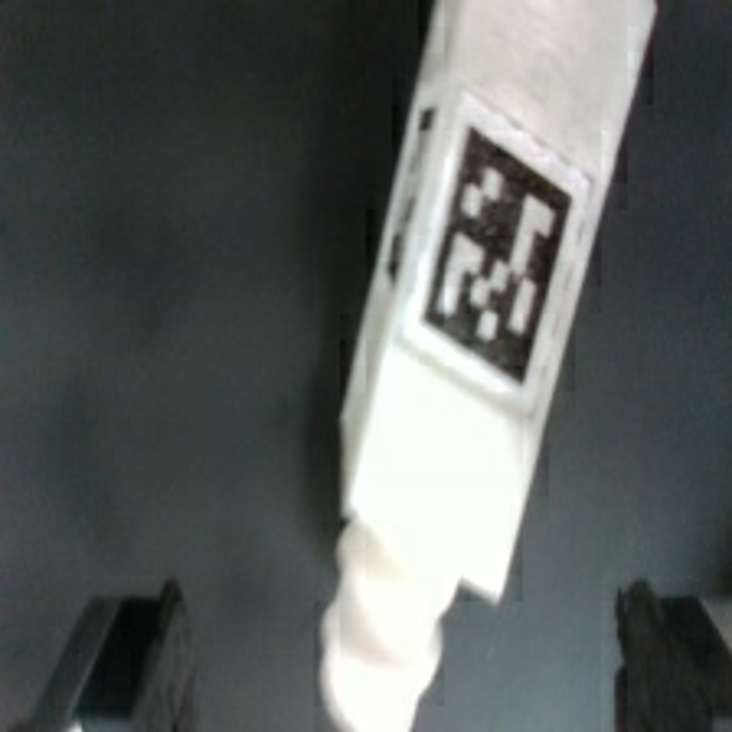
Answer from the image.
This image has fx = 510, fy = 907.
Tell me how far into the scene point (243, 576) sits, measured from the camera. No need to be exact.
12 cm
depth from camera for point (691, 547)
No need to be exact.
13 cm
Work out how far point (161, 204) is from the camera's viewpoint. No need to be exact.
11 cm
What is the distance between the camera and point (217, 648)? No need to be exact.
12 cm
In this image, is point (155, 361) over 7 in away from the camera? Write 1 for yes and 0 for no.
0
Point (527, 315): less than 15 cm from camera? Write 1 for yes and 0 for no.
1
